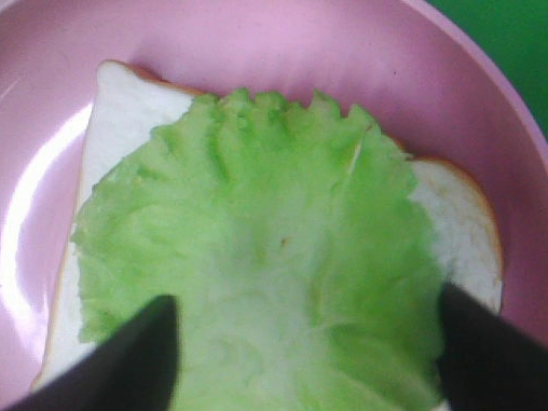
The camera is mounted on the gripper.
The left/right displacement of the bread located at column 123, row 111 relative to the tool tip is 4.9 cm left.
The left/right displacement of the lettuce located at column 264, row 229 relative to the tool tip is 0.8 cm left.
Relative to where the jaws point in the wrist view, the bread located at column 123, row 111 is 3.7 cm up.
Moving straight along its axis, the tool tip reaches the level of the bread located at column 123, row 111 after 5.3 cm.
